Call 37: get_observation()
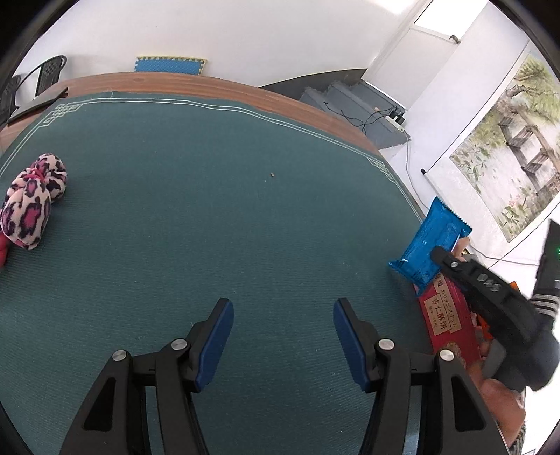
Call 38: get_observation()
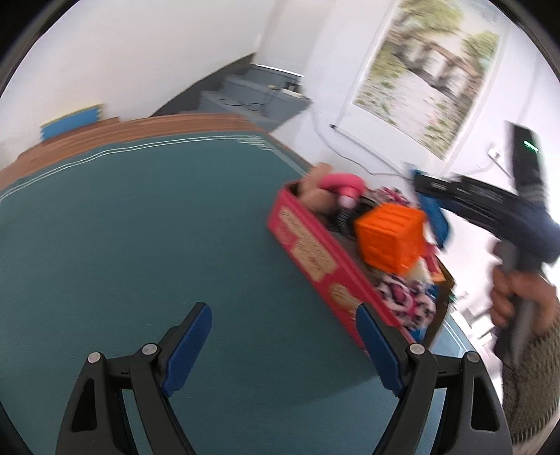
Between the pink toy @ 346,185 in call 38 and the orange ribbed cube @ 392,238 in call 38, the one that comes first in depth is the orange ribbed cube.
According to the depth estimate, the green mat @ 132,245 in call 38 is 18.3 cm from the camera.
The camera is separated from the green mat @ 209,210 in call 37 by 17.1 cm.
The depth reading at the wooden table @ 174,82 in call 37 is 30.1 cm.
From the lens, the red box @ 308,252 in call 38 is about 22.6 cm away.
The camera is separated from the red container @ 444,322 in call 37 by 18.8 cm.
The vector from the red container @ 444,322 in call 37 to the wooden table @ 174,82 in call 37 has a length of 60.0 cm.
